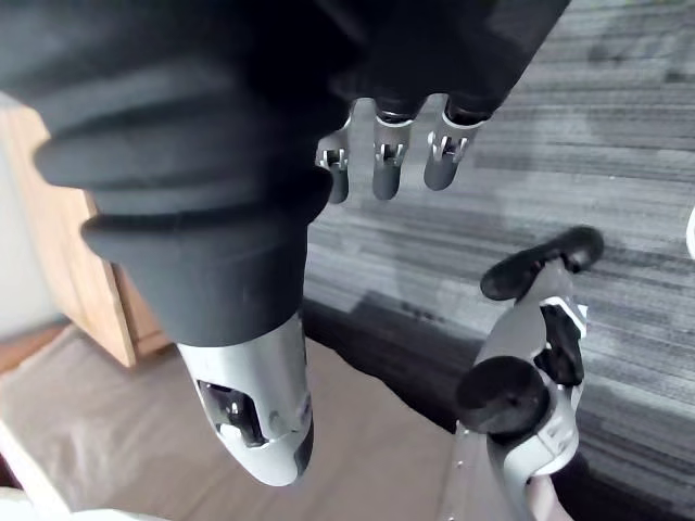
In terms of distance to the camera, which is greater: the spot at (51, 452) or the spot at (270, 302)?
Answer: the spot at (51, 452)
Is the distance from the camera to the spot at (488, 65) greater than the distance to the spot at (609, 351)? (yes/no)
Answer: no
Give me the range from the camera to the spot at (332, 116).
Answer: approx. 6.2 cm
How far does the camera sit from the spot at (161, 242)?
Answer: approx. 6.8 cm
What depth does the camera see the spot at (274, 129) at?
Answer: approx. 5.3 cm
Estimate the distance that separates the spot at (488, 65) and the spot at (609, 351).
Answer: approx. 63.2 cm
